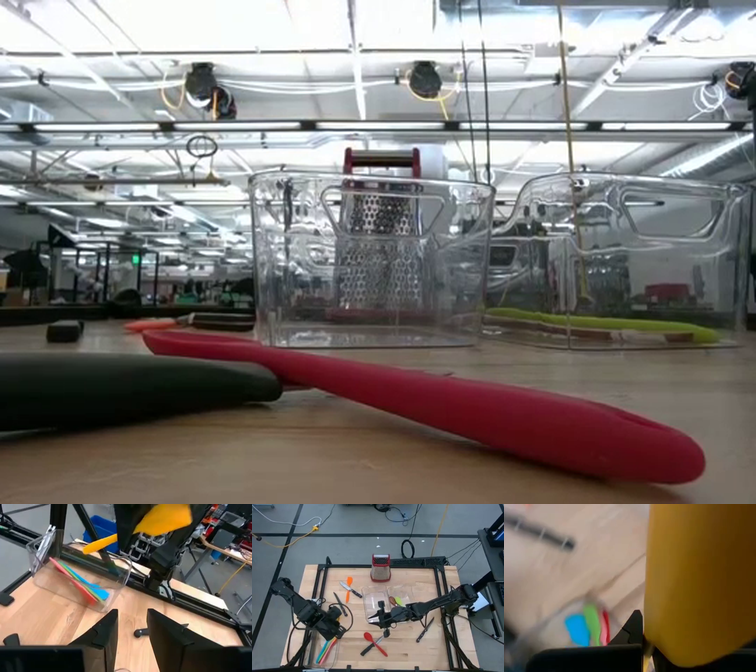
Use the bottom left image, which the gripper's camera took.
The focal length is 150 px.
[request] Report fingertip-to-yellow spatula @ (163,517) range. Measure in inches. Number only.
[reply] 6.2
